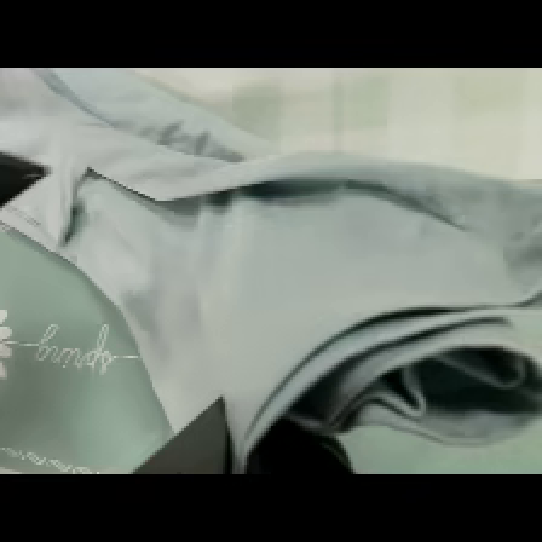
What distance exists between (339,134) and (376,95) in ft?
0.111

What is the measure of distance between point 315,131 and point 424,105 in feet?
0.245

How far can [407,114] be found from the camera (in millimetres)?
369

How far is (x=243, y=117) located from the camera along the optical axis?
42.1cm

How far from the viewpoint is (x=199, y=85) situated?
44.0 cm

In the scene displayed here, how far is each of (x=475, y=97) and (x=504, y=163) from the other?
46 mm

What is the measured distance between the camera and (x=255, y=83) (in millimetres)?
418

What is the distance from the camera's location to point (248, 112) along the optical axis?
0.420m

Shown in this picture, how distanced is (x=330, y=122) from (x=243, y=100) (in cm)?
7.3

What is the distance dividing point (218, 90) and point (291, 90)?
0.061 meters

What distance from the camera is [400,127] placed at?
37.1 cm

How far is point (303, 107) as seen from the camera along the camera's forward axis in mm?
402

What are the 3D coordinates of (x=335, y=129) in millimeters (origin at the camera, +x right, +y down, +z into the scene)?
(70, -121, 391)

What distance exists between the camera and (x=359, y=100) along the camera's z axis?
0.383m

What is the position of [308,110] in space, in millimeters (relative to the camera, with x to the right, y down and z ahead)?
(53, -138, 400)

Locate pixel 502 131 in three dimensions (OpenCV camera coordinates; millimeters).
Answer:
(164, -104, 343)

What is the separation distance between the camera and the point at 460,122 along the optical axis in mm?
354
